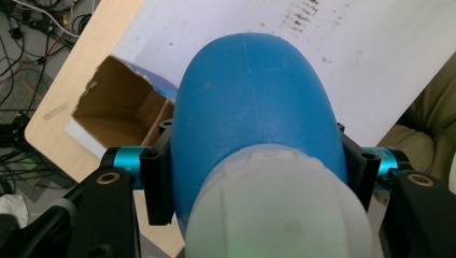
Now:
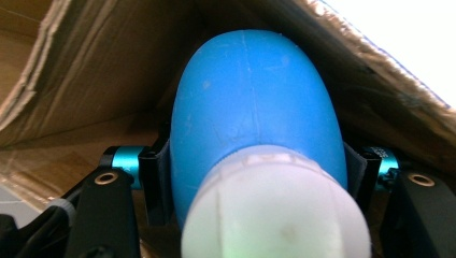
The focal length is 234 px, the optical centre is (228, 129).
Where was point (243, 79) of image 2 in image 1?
moved
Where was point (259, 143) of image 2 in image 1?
moved
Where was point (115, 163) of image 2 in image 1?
on the gripper
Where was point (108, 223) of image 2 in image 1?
on the gripper
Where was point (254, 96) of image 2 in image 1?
moved
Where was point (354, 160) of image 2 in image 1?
on the gripper
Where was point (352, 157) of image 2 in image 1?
on the gripper
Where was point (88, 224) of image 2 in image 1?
on the gripper
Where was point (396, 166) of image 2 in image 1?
on the gripper
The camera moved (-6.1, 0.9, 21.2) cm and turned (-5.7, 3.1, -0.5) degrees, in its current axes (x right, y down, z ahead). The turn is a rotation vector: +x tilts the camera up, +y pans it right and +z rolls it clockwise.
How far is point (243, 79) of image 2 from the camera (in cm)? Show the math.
Match in image 1: it moved, so can't triangulate
Depth by eye ≈ 8.0 cm
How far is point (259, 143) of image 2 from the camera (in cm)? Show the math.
Match in image 1: it moved, so can't triangulate
Depth by eye ≈ 7.1 cm
